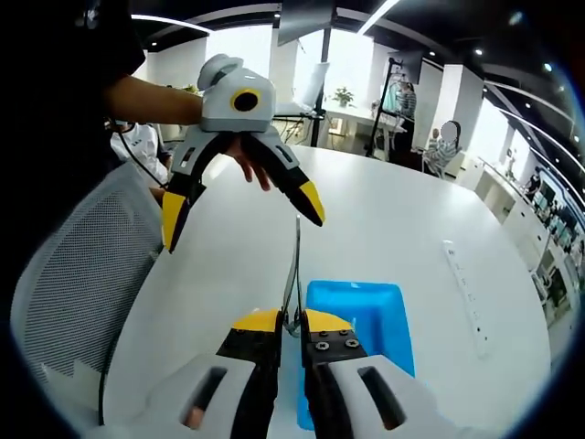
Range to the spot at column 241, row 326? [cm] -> Measured from the camera, the spot at column 241, row 326 is 8.1 centimetres away.
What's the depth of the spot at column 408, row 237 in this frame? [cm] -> From the viewpoint of this photo, the spot at column 408, row 237 is 36.9 centimetres away.
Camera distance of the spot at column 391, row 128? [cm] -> In this image, the depth of the spot at column 391, row 128 is roughly 173.3 centimetres.
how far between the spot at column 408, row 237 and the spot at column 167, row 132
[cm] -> In the real scene, the spot at column 408, row 237 and the spot at column 167, row 132 are separated by 391.5 centimetres, point to point.
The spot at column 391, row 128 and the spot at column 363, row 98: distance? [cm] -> Between the spot at column 391, row 128 and the spot at column 363, row 98, the distance is 194.4 centimetres.
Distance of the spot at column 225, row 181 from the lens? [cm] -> The camera is separated from the spot at column 225, row 181 by 46.0 centimetres.
